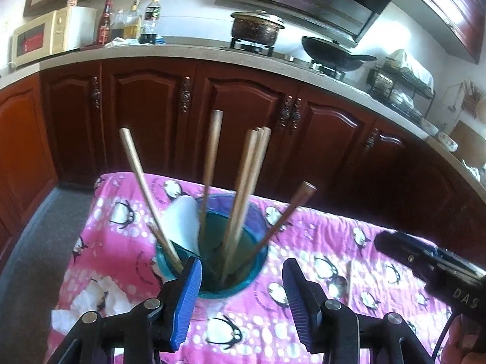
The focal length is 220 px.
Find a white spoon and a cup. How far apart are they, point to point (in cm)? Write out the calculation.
White spoon: at (184, 221), depth ≈ 24.6 cm
Cup: at (216, 260), depth ≈ 25.8 cm
Difference across the image ≈ 5.9 cm
Depth difference = 25.8 − 24.6 = 1.2 cm
Distance = √(difference across the image² + depth difference²) = √(5.9² + 1.2²) = 6.0 cm
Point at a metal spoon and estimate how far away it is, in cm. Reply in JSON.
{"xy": [339, 285], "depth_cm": 35.7}
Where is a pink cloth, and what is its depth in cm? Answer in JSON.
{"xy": [244, 352], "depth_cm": 24.9}
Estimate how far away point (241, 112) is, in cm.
78.9
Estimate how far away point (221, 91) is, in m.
0.725
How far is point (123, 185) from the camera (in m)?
0.365
